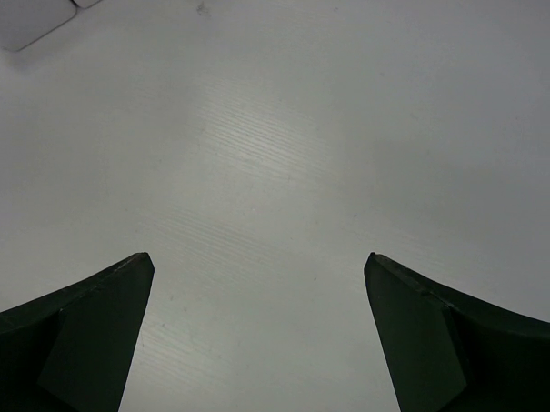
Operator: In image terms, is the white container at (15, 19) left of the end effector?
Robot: Yes.
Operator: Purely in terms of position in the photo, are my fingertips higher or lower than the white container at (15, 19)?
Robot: The fingertips are lower in the photo.
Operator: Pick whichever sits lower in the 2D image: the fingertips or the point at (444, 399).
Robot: The point at (444, 399) is lower in the 2D image.
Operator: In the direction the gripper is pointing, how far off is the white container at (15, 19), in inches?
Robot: Close to 12.3 inches.
